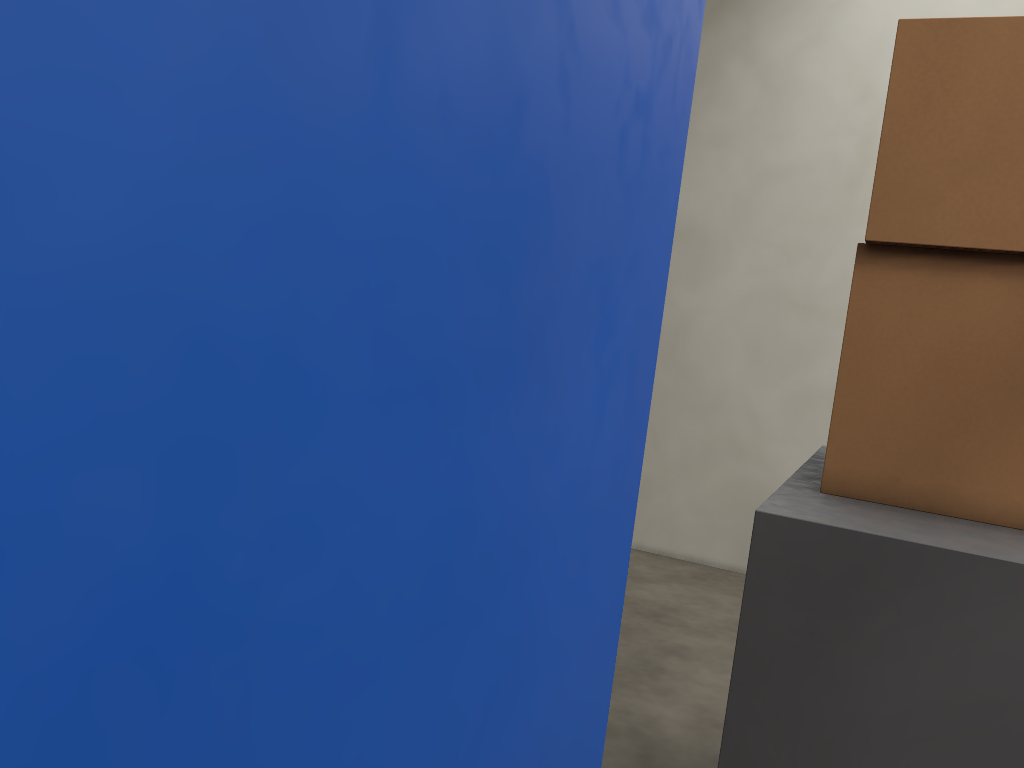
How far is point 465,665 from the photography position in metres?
0.209

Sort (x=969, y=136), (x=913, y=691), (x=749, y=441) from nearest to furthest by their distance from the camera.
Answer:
(x=913, y=691) → (x=969, y=136) → (x=749, y=441)

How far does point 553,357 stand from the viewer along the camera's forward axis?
0.762ft

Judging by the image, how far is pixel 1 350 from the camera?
9.0 cm

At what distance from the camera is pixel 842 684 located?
3.371ft

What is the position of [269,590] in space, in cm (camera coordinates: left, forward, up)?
(3.8, 13.7, -3.2)

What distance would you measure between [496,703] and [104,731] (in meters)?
0.136

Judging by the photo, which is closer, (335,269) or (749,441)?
(335,269)

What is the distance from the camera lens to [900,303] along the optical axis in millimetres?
1209

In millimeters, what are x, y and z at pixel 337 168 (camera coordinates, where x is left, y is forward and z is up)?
(27, 137, 34)

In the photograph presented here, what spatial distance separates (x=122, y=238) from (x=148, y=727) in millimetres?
65

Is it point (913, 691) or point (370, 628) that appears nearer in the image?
point (370, 628)

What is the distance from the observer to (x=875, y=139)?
3.415m

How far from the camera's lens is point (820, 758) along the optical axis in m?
1.039

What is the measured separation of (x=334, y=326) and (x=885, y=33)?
3.820 metres

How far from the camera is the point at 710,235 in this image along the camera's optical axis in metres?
3.684

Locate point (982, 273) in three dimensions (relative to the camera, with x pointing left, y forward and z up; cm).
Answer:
(-62.9, 116.7, 14.8)

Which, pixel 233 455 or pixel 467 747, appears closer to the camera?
pixel 233 455

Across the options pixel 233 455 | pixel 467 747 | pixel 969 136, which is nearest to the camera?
pixel 233 455

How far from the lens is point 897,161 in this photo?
1.184 meters

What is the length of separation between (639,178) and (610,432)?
3.25 inches

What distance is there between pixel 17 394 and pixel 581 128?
0.545 ft

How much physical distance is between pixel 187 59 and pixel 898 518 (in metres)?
1.174
